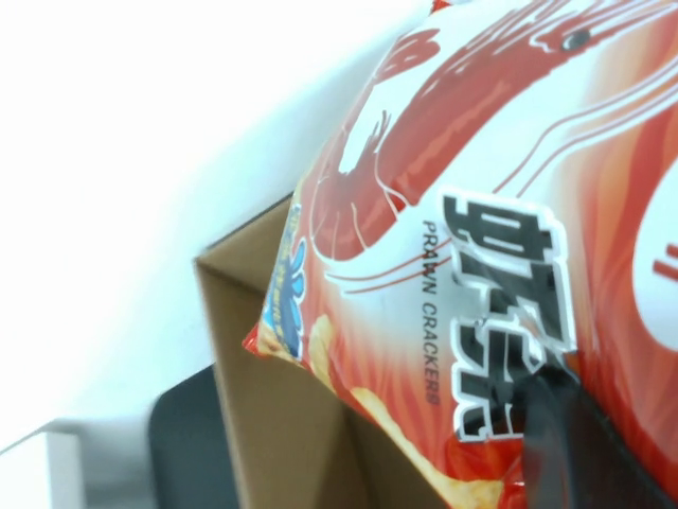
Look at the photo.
In this image, point 87,305 is behind point 109,103 by roughly 0.130 m.
From point 142,423 to point 178,397 it is 0.075 m.
By my estimate, point 178,397 is 0.567 m from the camera.
Of point 587,426 and point 268,478, the more remote from the camera is point 268,478.
From the lens, point 142,423 is about 0.616 m away.
Point 650,383 lies at roughly 0.094 m from the camera.
